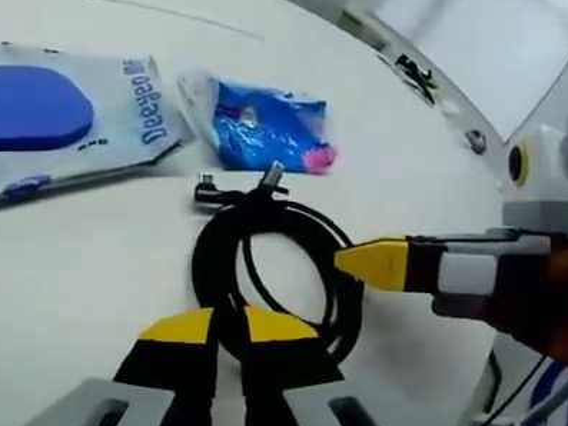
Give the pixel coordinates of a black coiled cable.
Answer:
(275, 258)

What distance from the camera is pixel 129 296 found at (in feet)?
0.390

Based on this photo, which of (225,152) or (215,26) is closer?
(225,152)

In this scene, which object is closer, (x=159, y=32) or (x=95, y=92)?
(x=95, y=92)

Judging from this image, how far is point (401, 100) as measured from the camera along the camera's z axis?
79.1 centimetres

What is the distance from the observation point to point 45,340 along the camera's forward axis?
0.084 m

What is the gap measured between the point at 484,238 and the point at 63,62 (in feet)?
0.972

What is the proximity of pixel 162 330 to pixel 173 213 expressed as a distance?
0.085 metres

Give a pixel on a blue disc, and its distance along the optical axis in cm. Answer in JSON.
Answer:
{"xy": [13, 113], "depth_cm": 11.0}

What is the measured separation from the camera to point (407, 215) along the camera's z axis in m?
0.332

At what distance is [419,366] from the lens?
201 millimetres

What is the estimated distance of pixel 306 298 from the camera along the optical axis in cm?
17.9

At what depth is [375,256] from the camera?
0.158 meters

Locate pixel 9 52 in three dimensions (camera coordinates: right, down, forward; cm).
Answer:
(-18.7, -10.9, 12.2)

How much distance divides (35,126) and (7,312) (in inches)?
3.93

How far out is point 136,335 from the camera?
11.1 cm

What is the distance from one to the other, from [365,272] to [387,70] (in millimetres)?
1183

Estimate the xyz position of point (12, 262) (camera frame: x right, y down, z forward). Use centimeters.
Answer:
(-11.3, 2.6, 9.0)

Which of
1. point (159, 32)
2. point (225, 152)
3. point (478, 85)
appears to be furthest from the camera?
point (478, 85)

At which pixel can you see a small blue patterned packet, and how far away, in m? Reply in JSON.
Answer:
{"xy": [263, 122], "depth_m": 0.253}
